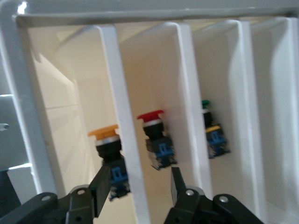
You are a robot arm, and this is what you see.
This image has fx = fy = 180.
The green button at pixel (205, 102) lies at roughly 25 cm from the camera.
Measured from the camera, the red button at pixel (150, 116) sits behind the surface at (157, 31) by 8 cm.
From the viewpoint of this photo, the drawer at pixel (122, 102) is 14 cm away.
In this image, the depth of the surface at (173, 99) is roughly 20 cm.
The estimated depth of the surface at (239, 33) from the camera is 18 cm.
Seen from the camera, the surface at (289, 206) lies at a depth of 23 cm.
